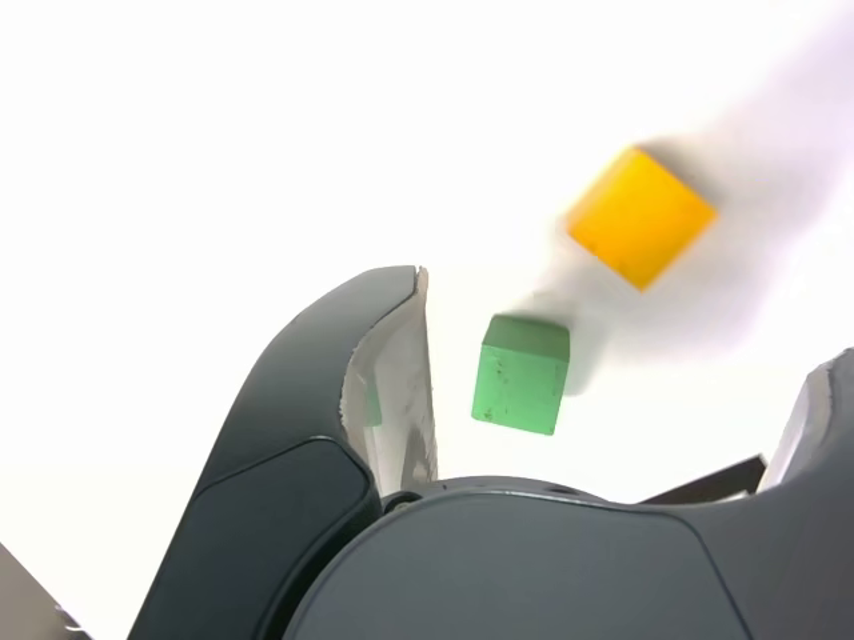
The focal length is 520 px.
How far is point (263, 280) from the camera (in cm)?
29.6
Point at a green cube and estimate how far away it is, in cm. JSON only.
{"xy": [519, 374], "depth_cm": 23.9}
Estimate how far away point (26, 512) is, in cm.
43.2
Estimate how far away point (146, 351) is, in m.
0.337
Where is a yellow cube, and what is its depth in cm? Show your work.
Position in the image: (638, 218)
Opposite edges: (603, 263), (674, 175)
Span in pixels = sqrt((674 - 603)**2 + (263 - 175)**2) = 113 px
True span ~ 4.2 cm
Distance = focal length * true span / span in pixels = 520 * 4.2 / 113 = 19.3 cm
